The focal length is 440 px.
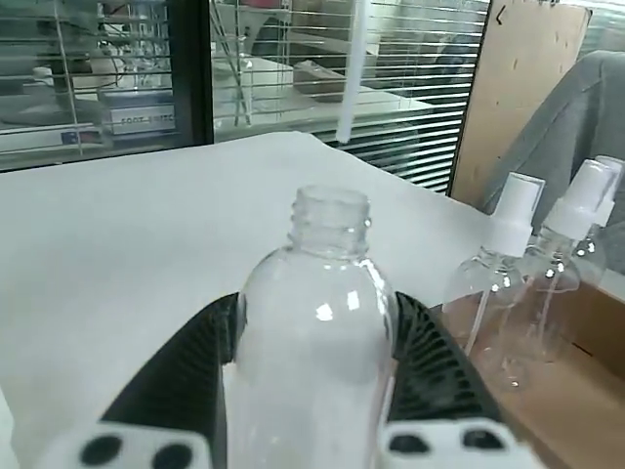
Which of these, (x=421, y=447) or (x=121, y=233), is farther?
(x=121, y=233)

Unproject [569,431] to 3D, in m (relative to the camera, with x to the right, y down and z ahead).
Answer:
(0.156, 0.124, 0.277)

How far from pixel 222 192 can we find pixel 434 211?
25.2 centimetres

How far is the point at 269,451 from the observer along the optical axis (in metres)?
0.128

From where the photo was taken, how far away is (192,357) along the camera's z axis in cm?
9.9

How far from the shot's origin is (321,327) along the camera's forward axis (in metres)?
0.113

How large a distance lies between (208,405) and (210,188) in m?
0.439

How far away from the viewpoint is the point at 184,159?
0.558 meters

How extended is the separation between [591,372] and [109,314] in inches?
13.76

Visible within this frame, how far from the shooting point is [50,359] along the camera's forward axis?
27.3 cm

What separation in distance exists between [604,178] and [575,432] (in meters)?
0.158

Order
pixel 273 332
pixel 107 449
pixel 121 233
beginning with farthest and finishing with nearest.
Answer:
pixel 121 233, pixel 273 332, pixel 107 449

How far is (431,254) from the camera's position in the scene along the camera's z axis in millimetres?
444

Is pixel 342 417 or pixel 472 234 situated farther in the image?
pixel 472 234

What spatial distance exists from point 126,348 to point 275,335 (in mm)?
214

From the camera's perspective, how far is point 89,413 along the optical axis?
0.245 m

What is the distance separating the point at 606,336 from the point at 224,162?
448mm

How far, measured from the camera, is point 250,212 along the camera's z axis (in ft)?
1.536

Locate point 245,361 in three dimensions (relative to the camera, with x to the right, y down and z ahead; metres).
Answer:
(-0.021, 0.034, 0.119)

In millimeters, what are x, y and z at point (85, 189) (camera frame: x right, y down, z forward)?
(-246, -48, 460)

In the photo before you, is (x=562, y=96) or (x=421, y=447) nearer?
(x=421, y=447)

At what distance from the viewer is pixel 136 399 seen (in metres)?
0.084

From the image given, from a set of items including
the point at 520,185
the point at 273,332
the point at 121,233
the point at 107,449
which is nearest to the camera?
the point at 107,449
